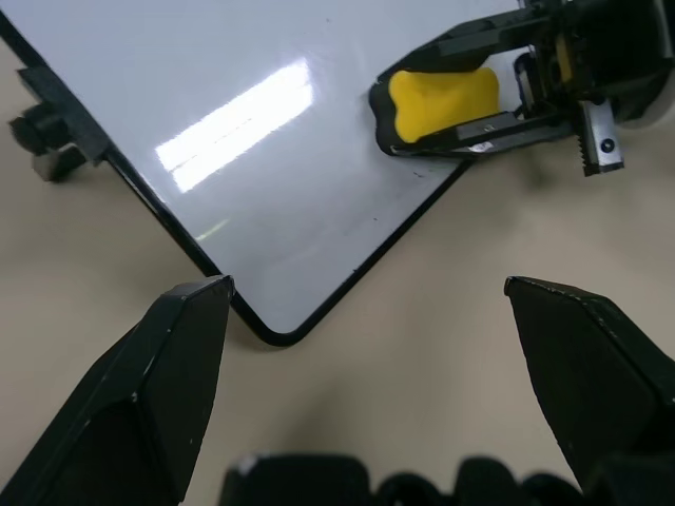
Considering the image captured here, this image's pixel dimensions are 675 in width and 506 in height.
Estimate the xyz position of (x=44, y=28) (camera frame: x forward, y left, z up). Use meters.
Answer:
(0.107, 0.077, 0.059)

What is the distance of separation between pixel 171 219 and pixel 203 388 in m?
0.06

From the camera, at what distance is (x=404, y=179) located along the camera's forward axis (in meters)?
0.16

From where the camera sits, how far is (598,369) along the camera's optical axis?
0.227 ft

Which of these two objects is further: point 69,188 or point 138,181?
point 69,188

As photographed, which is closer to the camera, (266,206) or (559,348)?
(559,348)

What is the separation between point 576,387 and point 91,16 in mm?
148

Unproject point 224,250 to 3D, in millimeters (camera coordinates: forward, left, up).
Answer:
(125, 34, 1)

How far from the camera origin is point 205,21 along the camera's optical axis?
5.10 inches

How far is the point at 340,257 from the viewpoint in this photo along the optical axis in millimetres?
146

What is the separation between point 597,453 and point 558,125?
0.495 ft

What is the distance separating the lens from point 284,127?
0.14m

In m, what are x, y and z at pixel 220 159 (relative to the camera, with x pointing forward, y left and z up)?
(0.128, 0.036, 0.029)

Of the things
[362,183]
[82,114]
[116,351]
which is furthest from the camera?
[362,183]

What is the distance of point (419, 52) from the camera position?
166 mm

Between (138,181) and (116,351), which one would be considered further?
(138,181)

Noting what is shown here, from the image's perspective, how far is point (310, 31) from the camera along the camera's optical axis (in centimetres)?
14.9

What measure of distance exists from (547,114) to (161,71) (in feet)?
0.50

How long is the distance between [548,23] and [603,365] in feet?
0.51

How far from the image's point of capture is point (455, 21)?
18.3 cm

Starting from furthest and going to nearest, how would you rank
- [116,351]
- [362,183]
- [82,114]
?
[362,183]
[82,114]
[116,351]

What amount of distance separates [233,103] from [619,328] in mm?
119

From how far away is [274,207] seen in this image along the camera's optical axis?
5.33 inches
